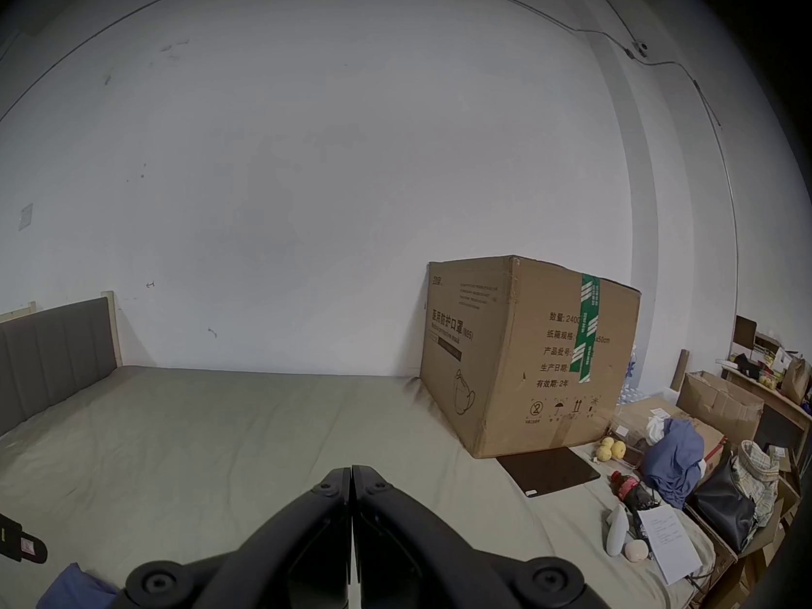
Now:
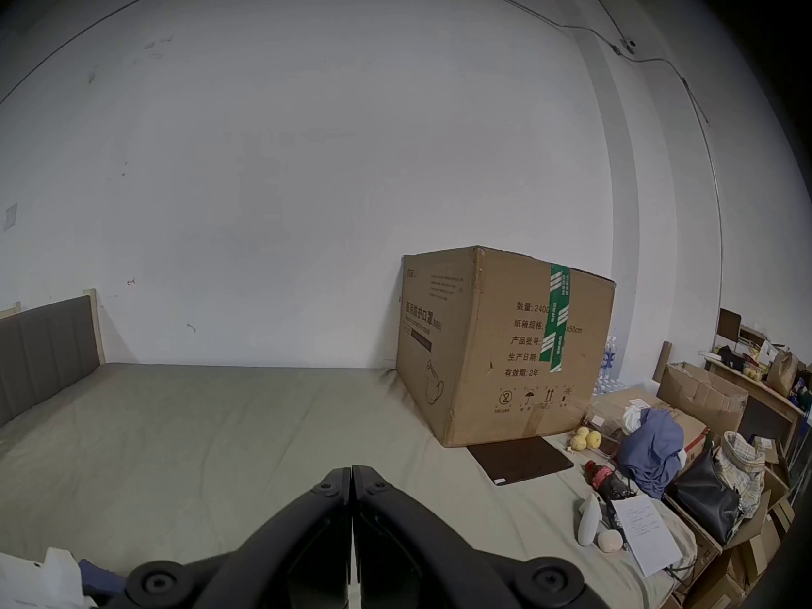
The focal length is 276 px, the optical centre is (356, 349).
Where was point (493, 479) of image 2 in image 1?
[524, 491]
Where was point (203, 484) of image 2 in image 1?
[230, 496]
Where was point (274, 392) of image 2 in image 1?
[299, 399]
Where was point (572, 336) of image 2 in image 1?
[600, 346]
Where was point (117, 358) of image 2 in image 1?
[134, 361]
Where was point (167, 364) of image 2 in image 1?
[186, 368]
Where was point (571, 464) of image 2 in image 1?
[598, 475]
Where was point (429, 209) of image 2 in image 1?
[454, 215]
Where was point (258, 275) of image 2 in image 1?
[282, 280]
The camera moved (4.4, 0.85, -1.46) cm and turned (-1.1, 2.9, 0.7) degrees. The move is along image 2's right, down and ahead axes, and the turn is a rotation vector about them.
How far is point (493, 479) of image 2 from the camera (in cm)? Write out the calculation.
In image 1: (524, 491)
Lens distortion: too large to triangulate
Estimated depth ~ 53.0 cm
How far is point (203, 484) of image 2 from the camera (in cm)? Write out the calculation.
In image 1: (230, 496)
Lens distortion: too large to triangulate
Estimated depth ~ 46.6 cm
